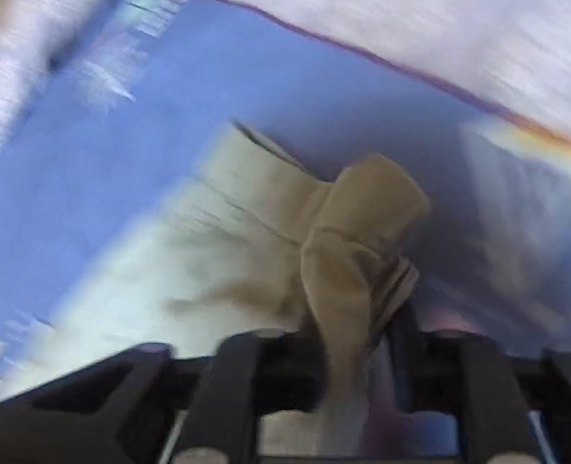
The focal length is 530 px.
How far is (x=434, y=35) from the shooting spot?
24.9 centimetres

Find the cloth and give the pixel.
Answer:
[196,240]

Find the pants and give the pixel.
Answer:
(361, 246)

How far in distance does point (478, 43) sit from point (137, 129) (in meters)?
0.304

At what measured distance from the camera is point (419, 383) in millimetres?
89

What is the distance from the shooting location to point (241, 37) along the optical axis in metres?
0.399

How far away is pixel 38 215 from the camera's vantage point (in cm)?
50.8

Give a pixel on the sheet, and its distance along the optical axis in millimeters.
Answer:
[97,125], 518 millimeters

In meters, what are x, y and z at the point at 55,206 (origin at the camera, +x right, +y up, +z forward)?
(-0.227, 0.022, 0.486)

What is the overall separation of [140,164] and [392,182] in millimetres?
283

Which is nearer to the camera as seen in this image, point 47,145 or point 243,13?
point 243,13

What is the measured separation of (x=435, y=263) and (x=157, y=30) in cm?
48.7

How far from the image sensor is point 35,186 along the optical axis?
0.561m

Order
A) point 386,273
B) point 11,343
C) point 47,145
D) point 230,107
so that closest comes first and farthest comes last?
point 386,273 < point 230,107 < point 11,343 < point 47,145

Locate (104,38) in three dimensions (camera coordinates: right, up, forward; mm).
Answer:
(-276, 277, 716)

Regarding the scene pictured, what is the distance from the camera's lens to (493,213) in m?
0.176

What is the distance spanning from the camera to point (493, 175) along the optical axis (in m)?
0.184

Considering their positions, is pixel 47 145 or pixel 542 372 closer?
pixel 542 372

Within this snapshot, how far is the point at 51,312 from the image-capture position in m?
0.379

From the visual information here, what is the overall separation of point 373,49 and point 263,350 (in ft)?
0.734
